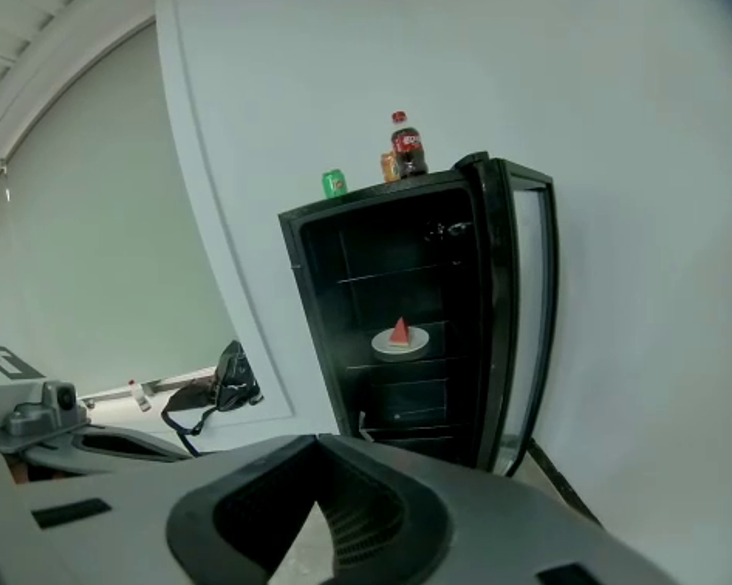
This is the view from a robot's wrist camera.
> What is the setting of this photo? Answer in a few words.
Indoors, against a plain pale wall
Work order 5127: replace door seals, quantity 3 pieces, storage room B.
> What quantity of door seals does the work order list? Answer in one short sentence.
The work order lists 3 pieces.
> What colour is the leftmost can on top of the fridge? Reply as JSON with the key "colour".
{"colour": "green"}
> Give me the range from the camera to the point at (406, 143). Report lengths in millimeters.
Approx. 440 mm.
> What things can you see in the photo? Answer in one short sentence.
I can see an open mini fridge with food on a plate inside, cans and a bottle on top of it, a bag by the window, and a gripper.
> What's the distance to pixel (341, 171) from the camera position in millimeters?
Approx. 689 mm.
> Estimate the true distance between pixel (257, 407) and the point at (406, 143). Report lengths in millimeters.
Approx. 1065 mm.
> Distance of pixel (215, 353) from the lens in millimeters?
Approx. 857 mm.
